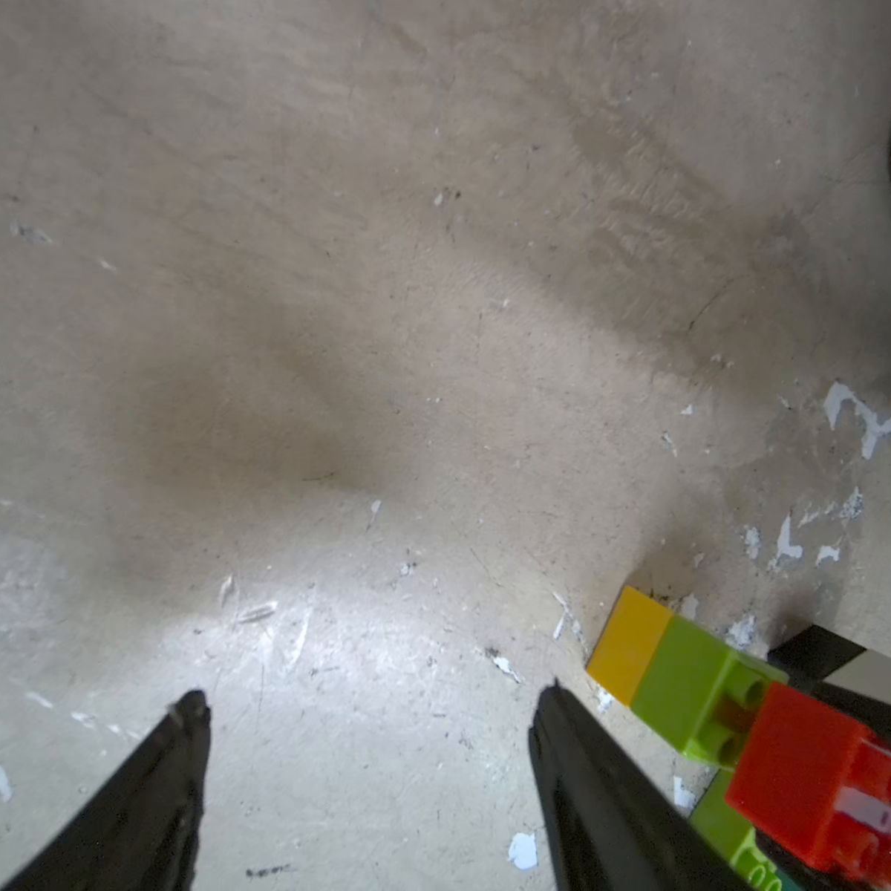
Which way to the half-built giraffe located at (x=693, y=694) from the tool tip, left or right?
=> right
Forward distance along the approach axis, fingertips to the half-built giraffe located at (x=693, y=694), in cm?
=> around 3.4 centimetres
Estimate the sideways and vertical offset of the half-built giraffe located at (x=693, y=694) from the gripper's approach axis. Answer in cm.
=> right by 8.8 centimetres and down by 3.8 centimetres
